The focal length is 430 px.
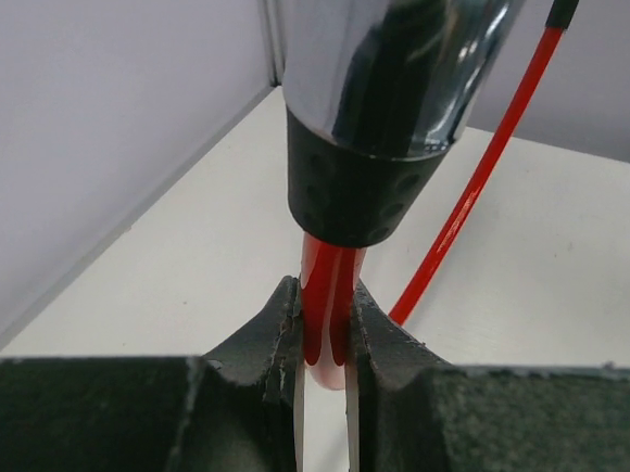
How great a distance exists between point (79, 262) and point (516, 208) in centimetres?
57.1

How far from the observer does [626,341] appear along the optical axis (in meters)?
0.42

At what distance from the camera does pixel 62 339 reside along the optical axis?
473 millimetres

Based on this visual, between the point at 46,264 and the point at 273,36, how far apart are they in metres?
0.53

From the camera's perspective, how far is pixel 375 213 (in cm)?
7.3

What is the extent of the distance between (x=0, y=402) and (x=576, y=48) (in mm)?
718

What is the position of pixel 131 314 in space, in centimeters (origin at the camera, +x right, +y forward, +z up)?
(-20.8, 48.9, -8.9)

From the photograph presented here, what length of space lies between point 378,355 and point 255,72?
0.79 meters

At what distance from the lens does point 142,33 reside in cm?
54.5

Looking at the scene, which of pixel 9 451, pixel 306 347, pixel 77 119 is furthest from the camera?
pixel 77 119

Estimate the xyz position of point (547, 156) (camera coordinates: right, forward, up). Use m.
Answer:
(0.346, 0.618, 0.118)

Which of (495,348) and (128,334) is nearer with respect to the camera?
(495,348)

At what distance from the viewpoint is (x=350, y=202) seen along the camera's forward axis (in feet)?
0.23

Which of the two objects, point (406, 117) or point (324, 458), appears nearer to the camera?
point (406, 117)

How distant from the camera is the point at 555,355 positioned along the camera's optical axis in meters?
0.42

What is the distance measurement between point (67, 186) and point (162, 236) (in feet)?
0.41

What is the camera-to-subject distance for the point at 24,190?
0.47 metres

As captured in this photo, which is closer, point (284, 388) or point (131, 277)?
point (284, 388)

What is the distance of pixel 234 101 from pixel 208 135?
0.09 metres

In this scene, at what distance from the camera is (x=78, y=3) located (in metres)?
0.46

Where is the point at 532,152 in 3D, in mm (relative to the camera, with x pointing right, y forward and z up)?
(327, 626, 126)

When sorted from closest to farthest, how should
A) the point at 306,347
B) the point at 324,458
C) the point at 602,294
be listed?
the point at 306,347, the point at 324,458, the point at 602,294

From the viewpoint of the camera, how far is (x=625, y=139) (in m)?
0.63
